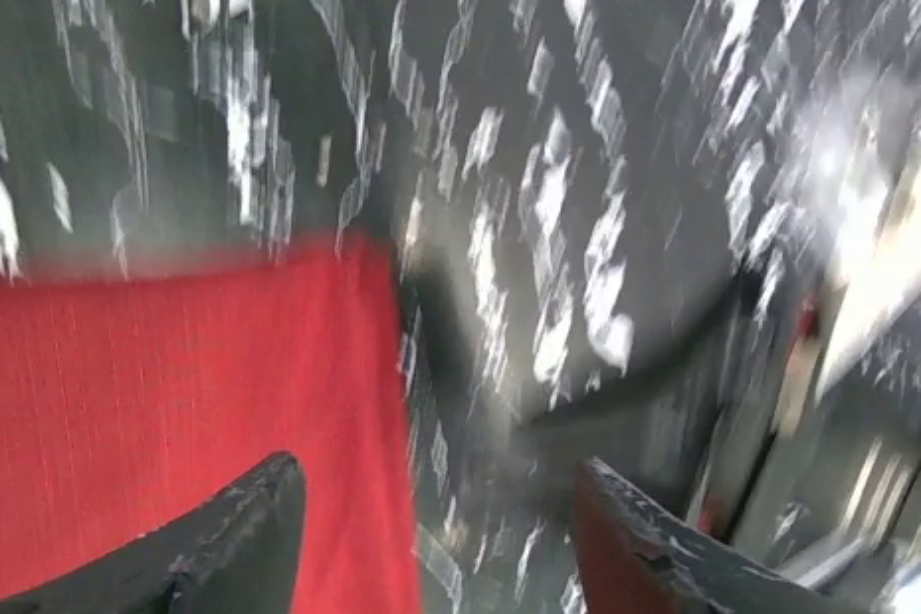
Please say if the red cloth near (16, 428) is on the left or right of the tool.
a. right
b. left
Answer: b. left
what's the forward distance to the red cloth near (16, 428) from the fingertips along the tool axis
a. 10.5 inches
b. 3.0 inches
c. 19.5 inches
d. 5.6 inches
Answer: b. 3.0 inches
